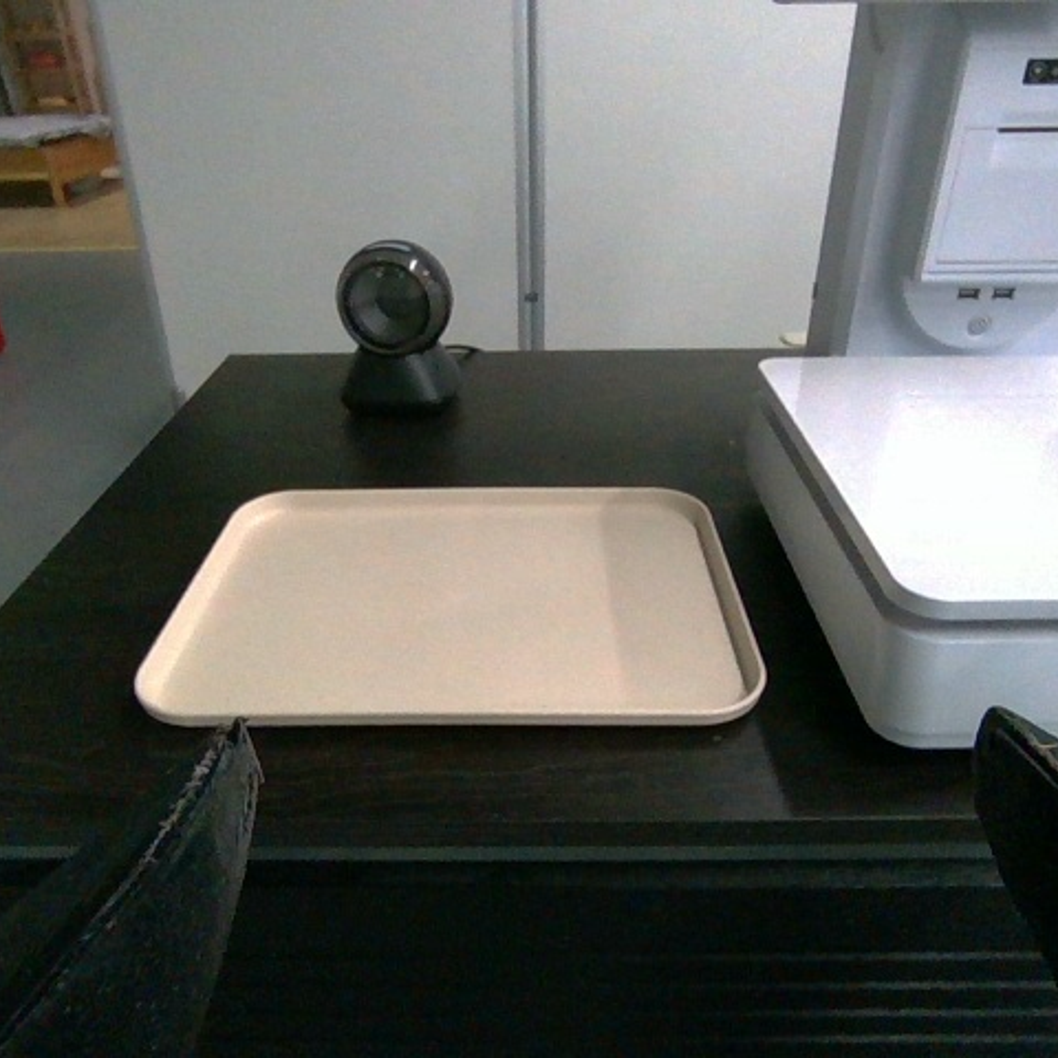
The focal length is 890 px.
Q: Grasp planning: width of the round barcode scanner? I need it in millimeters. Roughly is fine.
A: around 81 mm
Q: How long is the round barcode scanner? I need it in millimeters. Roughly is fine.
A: around 135 mm
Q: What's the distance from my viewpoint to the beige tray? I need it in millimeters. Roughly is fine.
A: around 500 mm
